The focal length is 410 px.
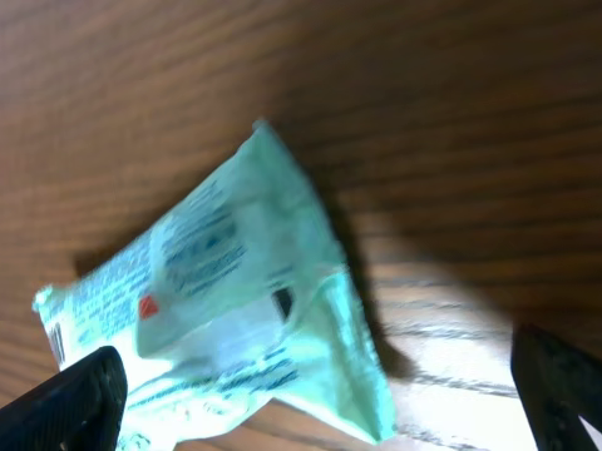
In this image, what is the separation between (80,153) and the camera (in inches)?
5.91

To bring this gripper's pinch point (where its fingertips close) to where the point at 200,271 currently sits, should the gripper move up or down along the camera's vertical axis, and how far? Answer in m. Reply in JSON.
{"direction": "up", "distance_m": 0.023}

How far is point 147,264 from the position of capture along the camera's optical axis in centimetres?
11.9

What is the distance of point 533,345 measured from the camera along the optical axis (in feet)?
0.287

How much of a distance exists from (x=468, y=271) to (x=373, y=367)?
3.4cm

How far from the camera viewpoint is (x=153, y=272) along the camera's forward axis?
0.117 meters

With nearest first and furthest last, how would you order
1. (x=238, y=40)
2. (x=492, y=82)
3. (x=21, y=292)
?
(x=492, y=82)
(x=238, y=40)
(x=21, y=292)

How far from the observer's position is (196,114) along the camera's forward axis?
12.3 centimetres

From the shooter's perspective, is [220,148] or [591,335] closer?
[591,335]

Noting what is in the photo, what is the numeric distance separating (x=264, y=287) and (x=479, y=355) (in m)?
0.055

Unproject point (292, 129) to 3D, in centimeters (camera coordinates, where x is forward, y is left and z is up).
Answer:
(10.9, 0.2, 2.6)

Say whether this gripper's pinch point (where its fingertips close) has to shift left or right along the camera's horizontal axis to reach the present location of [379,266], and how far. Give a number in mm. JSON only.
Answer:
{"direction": "right", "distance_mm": 19}

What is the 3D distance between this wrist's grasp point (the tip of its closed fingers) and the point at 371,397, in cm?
2.0

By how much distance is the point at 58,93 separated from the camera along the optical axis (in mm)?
150

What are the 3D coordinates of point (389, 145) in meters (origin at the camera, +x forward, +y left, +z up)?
(0.099, -0.022, 0.019)

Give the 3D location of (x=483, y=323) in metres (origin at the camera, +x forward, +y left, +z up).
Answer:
(0.097, -0.044, -0.024)

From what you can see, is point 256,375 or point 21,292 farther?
point 21,292

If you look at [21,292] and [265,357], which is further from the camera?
[21,292]

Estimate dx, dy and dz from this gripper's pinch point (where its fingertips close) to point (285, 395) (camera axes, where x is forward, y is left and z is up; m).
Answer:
(0.006, 0.005, -0.008)

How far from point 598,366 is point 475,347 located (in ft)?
0.098

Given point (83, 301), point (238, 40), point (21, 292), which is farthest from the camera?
point (21, 292)

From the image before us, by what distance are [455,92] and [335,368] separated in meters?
0.070

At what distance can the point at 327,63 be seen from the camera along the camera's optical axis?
0.101 metres

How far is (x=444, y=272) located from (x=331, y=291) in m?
0.028

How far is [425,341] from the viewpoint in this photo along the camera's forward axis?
104 millimetres

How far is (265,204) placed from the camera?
10.2 centimetres

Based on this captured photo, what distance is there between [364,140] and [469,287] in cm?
4.4
